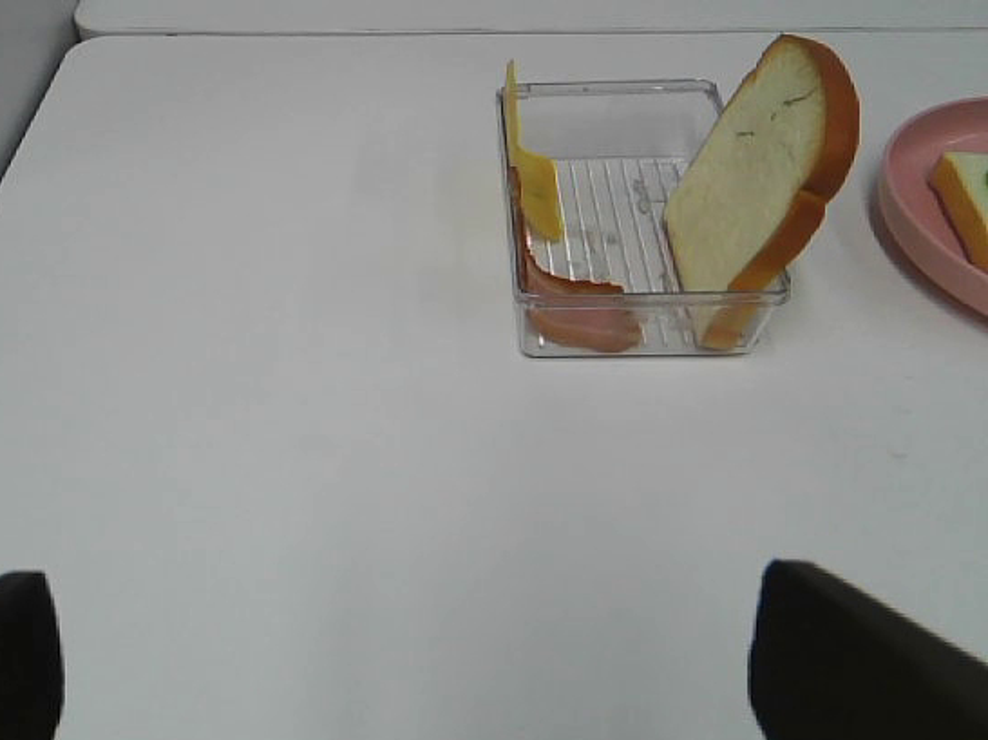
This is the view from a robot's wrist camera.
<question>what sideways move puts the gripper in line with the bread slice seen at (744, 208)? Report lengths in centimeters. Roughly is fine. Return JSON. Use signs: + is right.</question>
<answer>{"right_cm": 17}</answer>
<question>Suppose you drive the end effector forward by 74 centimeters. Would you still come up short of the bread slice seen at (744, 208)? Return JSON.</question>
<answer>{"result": false}</answer>
